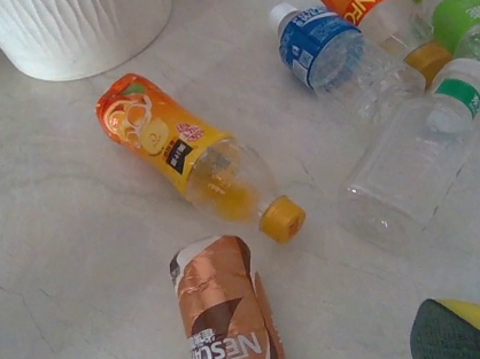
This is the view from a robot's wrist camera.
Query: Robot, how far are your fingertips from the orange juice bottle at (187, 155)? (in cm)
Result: 25.1 centimetres.
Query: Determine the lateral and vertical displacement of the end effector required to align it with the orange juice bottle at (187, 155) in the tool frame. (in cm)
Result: Right by 0.2 centimetres, down by 7.7 centimetres.
